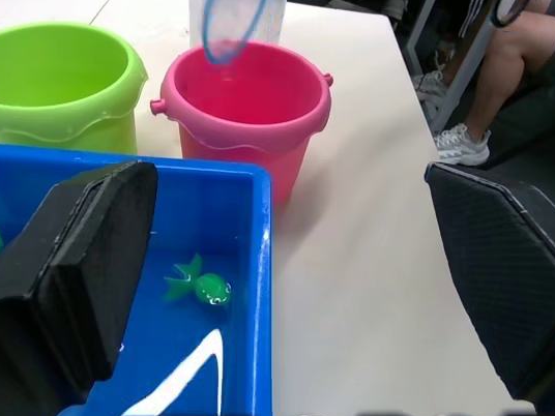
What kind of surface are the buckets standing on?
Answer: A white tabletop
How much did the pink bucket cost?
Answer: I can't tell the pink bucket's price from a photo.
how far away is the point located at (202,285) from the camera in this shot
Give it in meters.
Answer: ~0.249 metres.
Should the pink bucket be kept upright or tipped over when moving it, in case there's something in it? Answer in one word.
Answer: Upright
